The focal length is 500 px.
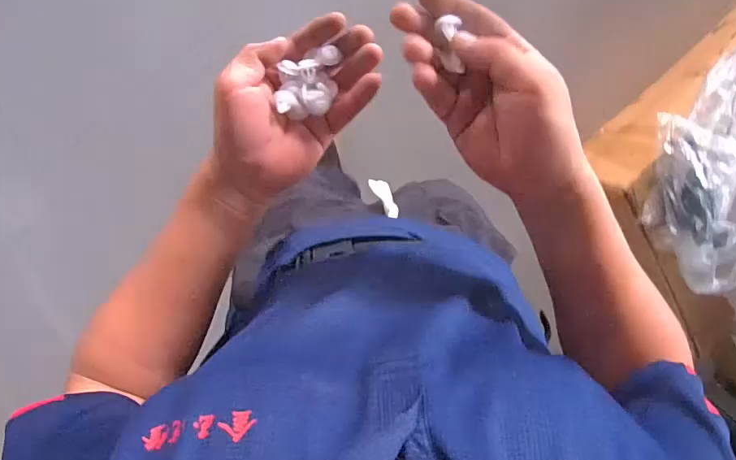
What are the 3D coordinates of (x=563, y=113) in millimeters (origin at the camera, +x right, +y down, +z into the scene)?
(131, -75, 306)

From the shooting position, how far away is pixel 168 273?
36.2 cm

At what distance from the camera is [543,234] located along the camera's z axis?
0.346 meters

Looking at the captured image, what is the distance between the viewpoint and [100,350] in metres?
0.352

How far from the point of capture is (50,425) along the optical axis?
10.73 inches

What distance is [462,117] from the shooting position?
13.48 inches

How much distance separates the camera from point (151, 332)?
0.360 m

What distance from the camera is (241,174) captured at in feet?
1.194

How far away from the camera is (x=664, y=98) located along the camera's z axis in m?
1.182

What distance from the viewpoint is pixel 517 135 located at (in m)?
0.311

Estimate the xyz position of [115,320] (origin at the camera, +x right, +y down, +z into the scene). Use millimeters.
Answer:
(-199, 76, 355)

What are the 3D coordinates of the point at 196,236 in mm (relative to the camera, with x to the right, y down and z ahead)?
(-130, 7, 365)
